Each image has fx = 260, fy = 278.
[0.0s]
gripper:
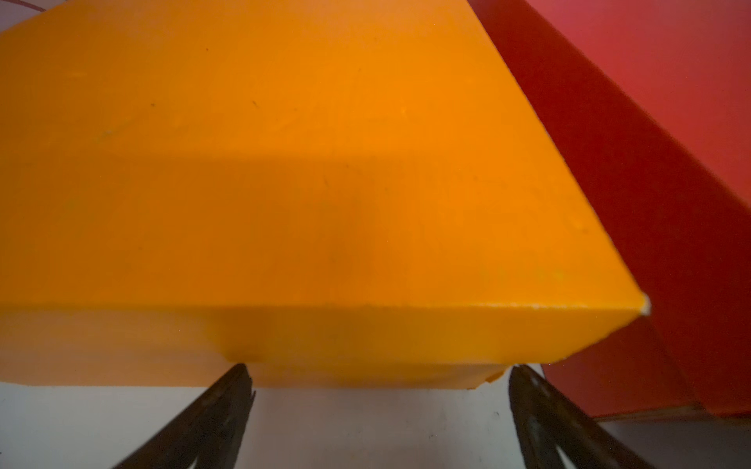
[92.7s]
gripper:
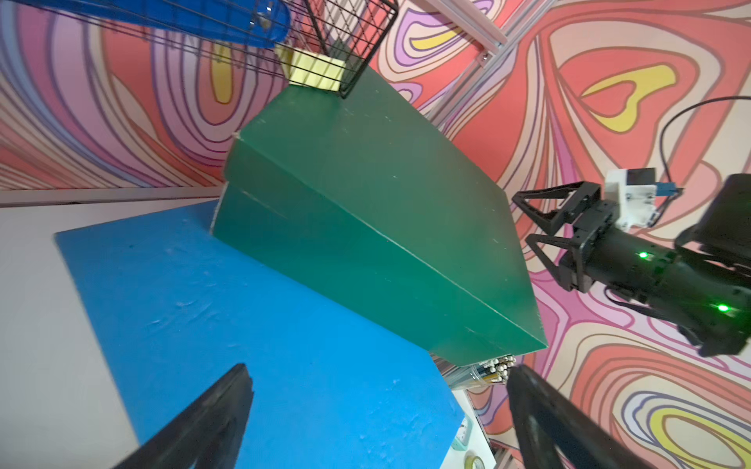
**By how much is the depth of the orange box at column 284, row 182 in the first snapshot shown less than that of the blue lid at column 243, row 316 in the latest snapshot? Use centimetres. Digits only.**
15.3

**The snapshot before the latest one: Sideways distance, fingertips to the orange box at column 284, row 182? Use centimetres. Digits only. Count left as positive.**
2.7

